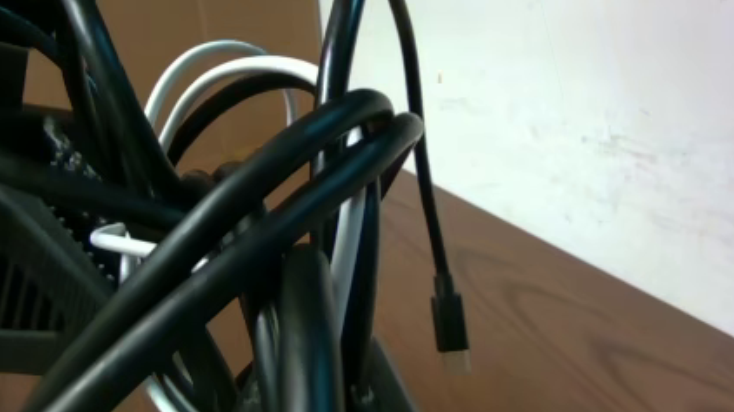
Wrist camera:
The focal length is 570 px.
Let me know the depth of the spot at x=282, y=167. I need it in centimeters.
About 8.6 centimeters
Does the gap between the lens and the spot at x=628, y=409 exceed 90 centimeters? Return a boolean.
False
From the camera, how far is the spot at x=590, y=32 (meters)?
About 0.573 meters
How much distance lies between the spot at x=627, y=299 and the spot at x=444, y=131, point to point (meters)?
About 0.338 meters
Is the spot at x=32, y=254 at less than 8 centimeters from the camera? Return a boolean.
False
